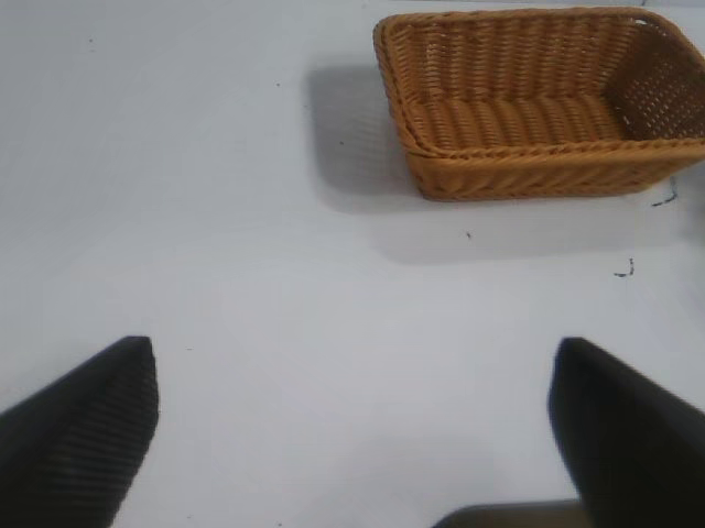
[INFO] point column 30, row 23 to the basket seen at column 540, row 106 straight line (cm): 47
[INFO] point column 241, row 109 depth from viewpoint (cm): 48
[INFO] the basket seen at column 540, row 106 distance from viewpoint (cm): 50
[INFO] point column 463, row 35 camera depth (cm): 46
